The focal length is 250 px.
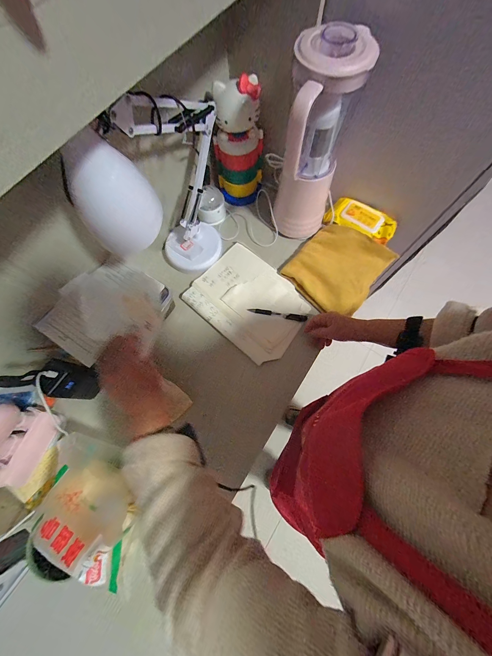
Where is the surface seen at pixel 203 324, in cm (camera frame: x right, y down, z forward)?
(-10.4, -0.9, 59.8)

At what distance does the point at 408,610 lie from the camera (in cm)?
12.8

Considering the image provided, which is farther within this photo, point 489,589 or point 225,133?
point 225,133

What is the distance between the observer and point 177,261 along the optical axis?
0.624 metres

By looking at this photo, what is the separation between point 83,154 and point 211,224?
0.398 meters

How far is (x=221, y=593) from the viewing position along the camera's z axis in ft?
0.696

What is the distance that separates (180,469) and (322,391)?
46.59 inches

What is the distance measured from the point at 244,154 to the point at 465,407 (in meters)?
0.650

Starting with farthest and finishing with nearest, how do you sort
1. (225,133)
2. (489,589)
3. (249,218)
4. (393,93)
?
(249,218), (225,133), (393,93), (489,589)

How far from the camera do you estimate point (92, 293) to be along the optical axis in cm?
50.1

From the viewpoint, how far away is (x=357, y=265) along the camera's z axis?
0.613m

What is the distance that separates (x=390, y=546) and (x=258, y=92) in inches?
27.93

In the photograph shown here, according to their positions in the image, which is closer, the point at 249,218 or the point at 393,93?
the point at 393,93

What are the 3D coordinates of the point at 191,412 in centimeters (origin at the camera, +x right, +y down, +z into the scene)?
(-11.7, 18.2, 53.2)

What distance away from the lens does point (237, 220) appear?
687 millimetres

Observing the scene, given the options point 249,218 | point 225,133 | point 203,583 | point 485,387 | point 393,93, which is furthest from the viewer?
point 249,218

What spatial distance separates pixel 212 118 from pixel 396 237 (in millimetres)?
566

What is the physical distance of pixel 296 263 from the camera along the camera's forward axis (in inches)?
24.16

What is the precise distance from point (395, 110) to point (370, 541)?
1.927ft

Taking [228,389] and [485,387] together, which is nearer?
[485,387]

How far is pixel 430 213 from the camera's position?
617 millimetres

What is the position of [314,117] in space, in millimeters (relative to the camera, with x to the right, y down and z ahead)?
(113, -347, 408)

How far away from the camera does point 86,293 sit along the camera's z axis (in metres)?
0.497
